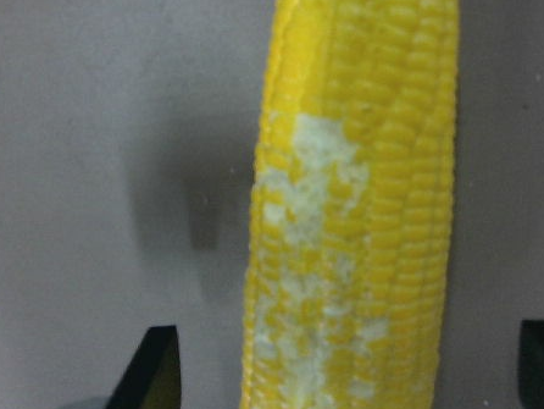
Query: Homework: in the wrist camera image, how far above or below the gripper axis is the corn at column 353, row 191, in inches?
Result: 2.0 up
